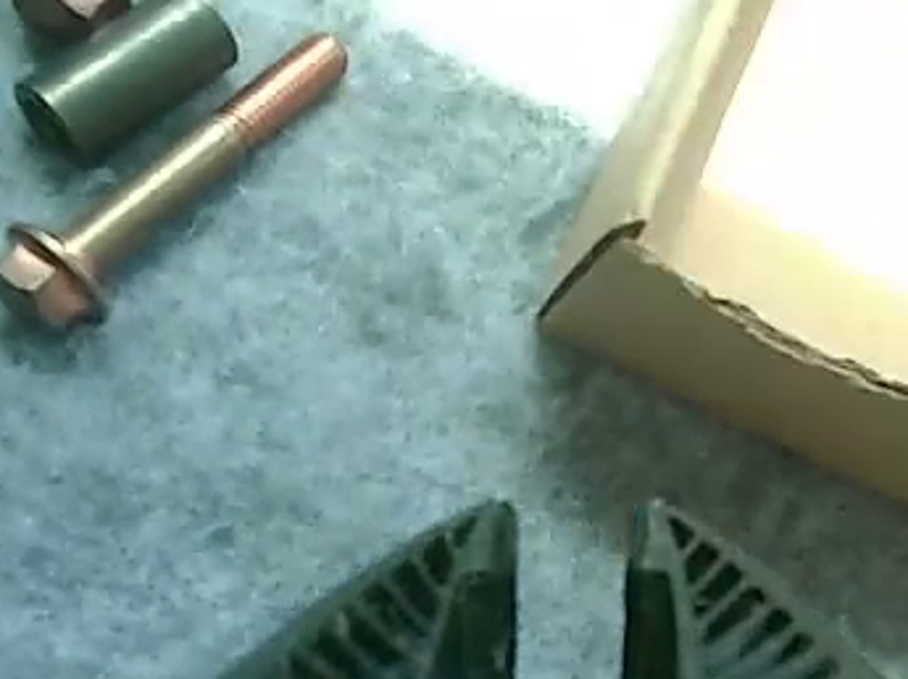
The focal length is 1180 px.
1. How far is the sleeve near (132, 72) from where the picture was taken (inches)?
It's about 7.8 inches away.
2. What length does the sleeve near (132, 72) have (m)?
Around 0.037 metres, longest side.
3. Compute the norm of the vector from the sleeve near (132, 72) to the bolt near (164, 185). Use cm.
About 1.9 centimetres, straight-line.
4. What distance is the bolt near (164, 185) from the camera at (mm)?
Roughly 198 millimetres from the viewpoint.
